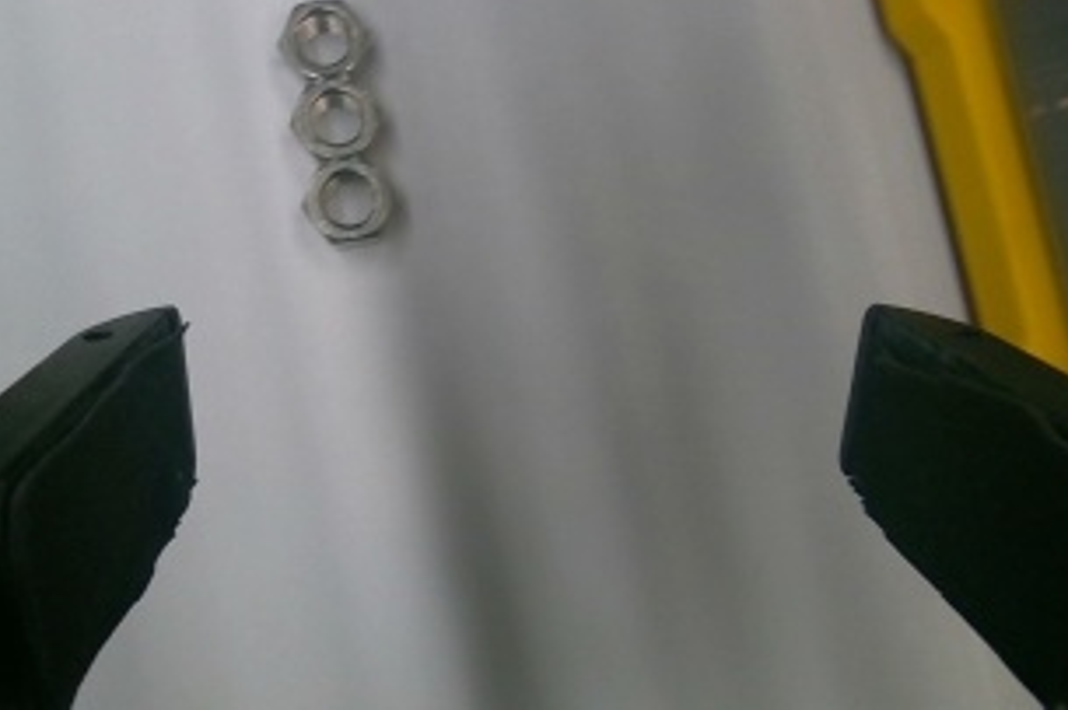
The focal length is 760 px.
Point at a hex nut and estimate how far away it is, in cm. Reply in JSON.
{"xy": [341, 229], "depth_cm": 19.7}
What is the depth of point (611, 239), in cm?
20.4
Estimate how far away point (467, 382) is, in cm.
19.9
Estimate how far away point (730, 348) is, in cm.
20.4
